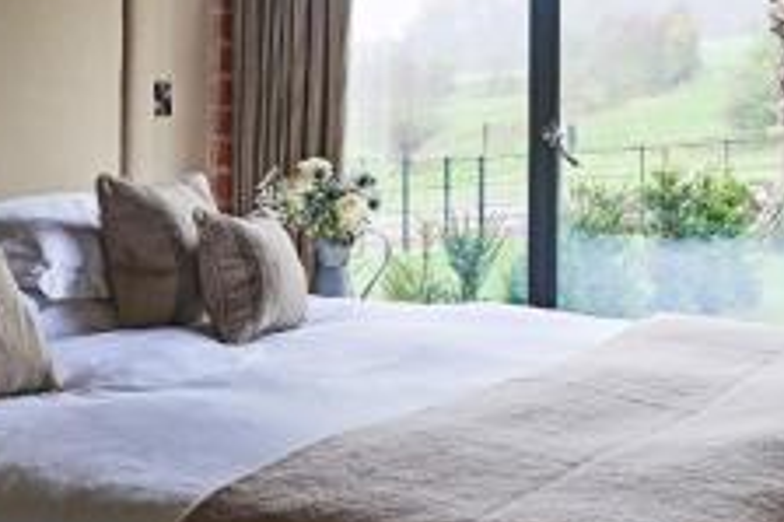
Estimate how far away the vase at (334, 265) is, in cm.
468.4
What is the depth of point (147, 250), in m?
3.650
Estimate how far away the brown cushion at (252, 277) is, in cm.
359.4
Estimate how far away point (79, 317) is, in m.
3.584
